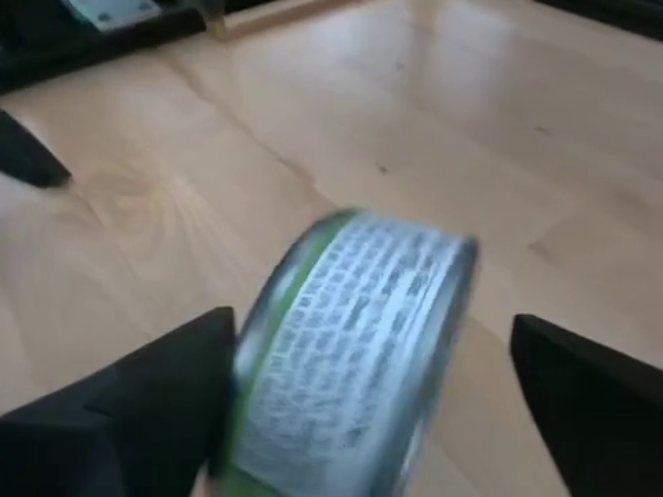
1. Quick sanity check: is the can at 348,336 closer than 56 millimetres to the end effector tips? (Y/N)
Y
